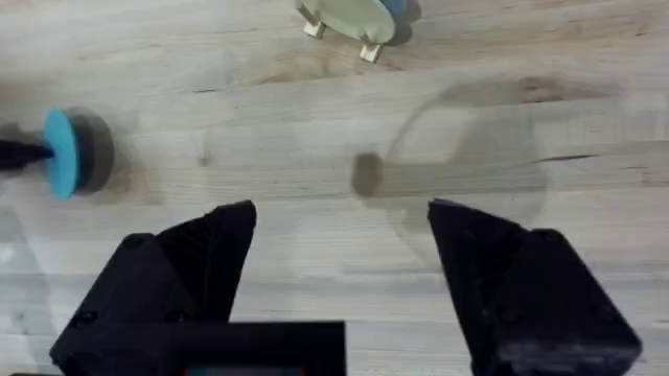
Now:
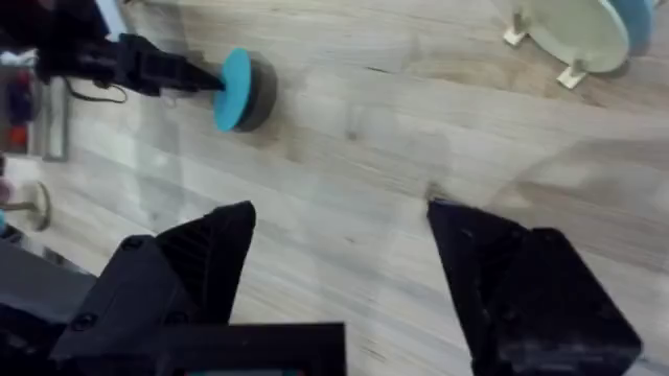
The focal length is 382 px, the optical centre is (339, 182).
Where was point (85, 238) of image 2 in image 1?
out of view
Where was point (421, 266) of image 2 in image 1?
[309, 261]
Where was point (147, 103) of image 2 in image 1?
out of view
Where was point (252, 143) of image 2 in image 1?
[104, 201]
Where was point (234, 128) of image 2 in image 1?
[78, 192]
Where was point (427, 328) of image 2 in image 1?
[333, 316]
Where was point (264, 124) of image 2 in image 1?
[111, 178]
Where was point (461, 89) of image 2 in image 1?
[287, 87]
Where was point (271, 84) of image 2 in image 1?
[103, 134]
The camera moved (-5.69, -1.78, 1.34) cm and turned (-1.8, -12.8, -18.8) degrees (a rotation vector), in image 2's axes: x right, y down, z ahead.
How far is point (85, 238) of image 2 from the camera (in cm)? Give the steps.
In image 1: out of view, so can't triangulate
Depth ≈ 72.2 cm
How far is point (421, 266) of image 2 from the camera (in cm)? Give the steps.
In image 1: (309, 261)
Lens distortion: small
Corrected for the turn = (309, 261) rotated by (1.8, 12.8, 18.8) degrees = (371, 249)
Shift in x = 371 − 421 = -50 px
Pixels from centre = 371 − 339 = 32 px
Depth = (focal length × move right − pixels from centre × move ahead) / shift = (382 × (-5.69) − 32 × 1.34) / (-50) = (-2173.58 − 42.88) / (-50) = -2216.46 / (-50) = 44.3 cm
